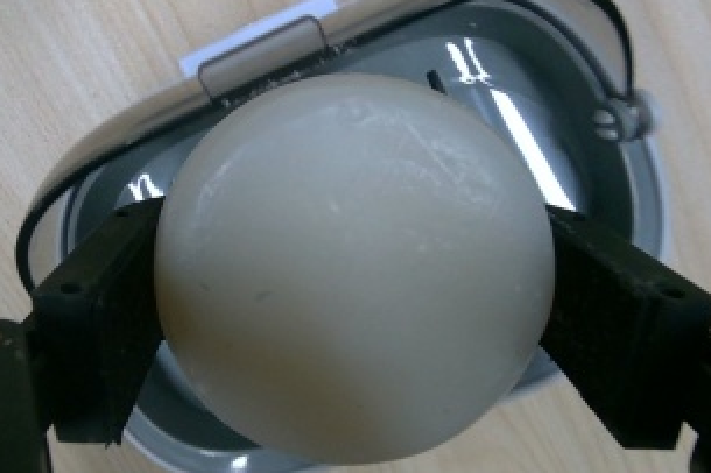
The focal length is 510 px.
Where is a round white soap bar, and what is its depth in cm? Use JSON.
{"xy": [355, 250], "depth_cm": 7.5}
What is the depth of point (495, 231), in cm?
7.7
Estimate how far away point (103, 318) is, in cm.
6.8
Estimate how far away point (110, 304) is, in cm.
7.0
